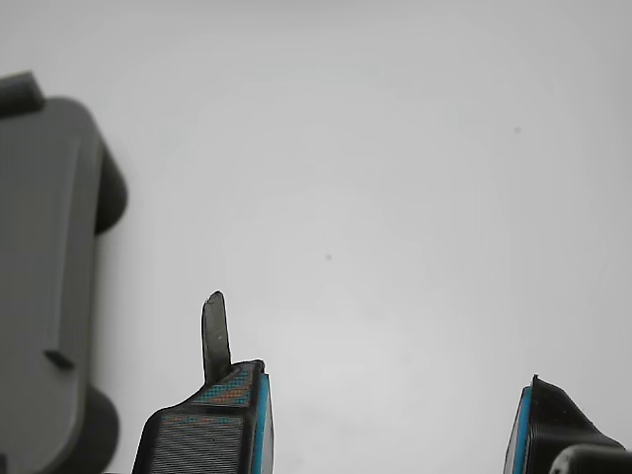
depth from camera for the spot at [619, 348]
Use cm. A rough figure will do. approx. 29 cm
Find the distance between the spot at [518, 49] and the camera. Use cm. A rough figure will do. approx. 36 cm
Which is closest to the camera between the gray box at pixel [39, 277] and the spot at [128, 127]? the gray box at pixel [39, 277]
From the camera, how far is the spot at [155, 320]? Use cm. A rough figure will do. approx. 30 cm
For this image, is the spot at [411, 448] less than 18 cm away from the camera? no
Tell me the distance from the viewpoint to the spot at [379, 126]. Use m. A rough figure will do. approx. 0.34 m
